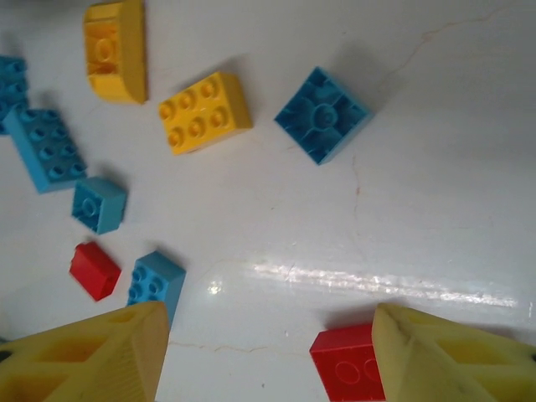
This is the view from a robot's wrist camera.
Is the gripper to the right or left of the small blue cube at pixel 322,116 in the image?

left

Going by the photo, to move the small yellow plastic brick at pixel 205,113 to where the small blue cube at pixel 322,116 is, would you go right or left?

right

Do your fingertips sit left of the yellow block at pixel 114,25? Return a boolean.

false

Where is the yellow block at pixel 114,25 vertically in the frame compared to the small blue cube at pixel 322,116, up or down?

up

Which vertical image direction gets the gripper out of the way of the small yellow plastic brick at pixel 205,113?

down

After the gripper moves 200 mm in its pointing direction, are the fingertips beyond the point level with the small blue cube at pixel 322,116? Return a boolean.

true

